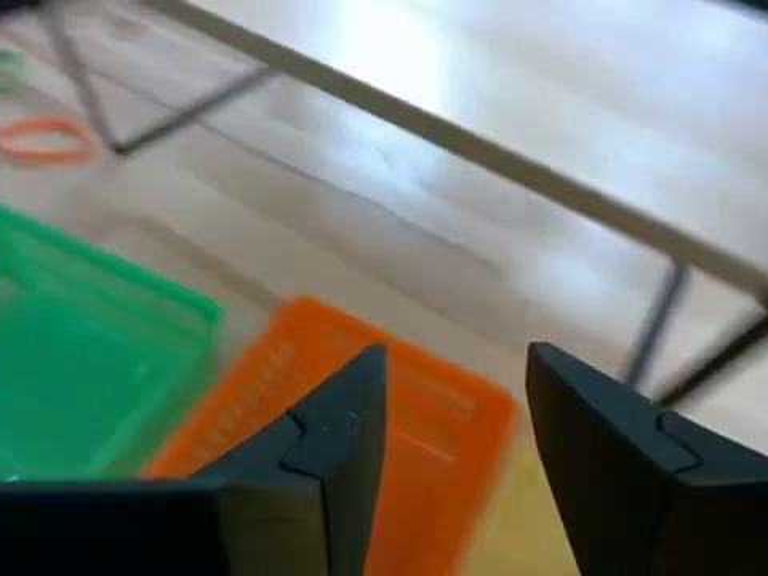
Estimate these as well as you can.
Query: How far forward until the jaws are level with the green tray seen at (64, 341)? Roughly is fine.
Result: roughly 15 centimeters
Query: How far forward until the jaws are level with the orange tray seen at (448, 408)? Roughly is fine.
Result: roughly 10 centimeters
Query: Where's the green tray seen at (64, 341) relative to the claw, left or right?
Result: left
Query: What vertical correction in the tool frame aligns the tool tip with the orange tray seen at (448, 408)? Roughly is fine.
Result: down 8 centimeters
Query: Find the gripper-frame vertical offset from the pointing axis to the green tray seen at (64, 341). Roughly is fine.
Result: down 7 centimeters
